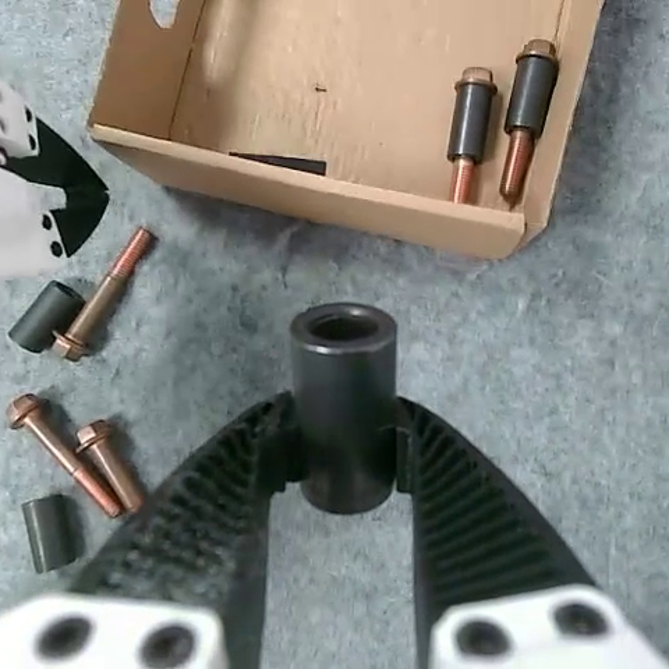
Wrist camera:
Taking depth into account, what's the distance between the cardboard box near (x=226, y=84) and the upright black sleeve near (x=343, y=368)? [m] 0.266 m.
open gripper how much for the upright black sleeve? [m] 0.020 m.
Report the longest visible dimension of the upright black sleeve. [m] 0.044 m.
